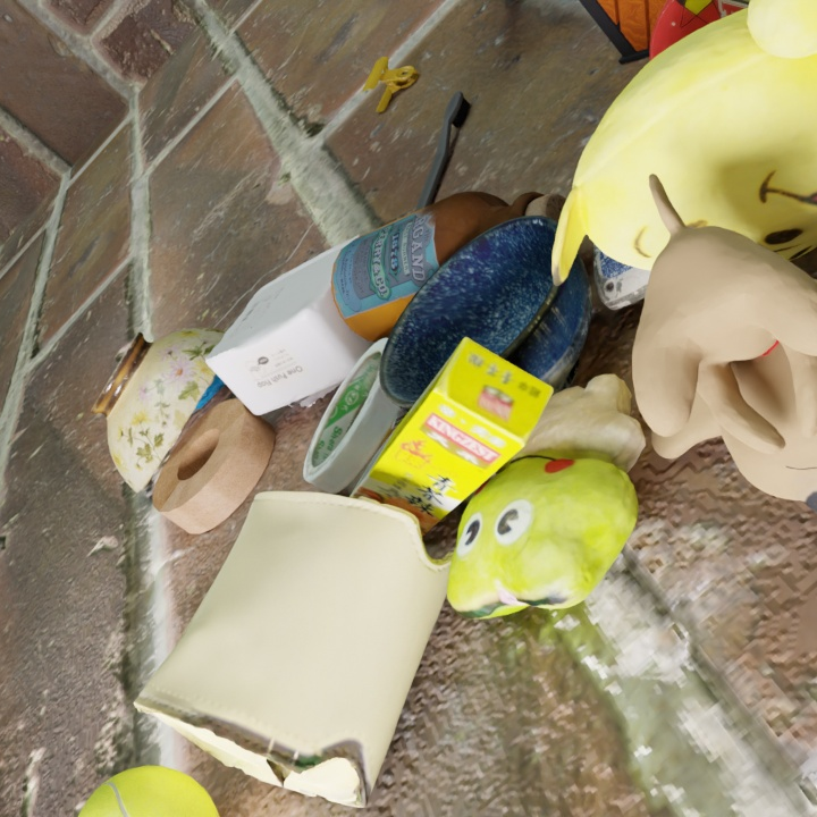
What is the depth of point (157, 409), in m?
0.765
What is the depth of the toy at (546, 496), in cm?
42.3
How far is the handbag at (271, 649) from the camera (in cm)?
45.5
